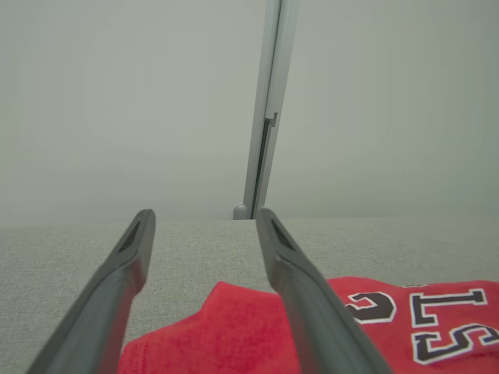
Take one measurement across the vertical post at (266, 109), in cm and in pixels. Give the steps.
Physical size ≈ 7.0 cm
Opposite edges: (254, 107), (281, 112)
Apparent size = √((281 − 254)² + (112 − 107)²) = 27 px
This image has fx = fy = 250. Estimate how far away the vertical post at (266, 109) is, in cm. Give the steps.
Depth = focal length × physical size / apparent size = 250 × 7.0 / 27 = 64.8 cm
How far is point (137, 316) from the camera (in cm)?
23.8
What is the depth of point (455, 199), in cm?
80.2
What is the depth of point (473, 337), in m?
0.175
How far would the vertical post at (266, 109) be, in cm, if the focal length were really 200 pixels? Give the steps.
Depth = focal length × physical size / apparent size = 200 × 7.0 / 27 = 51.9 cm
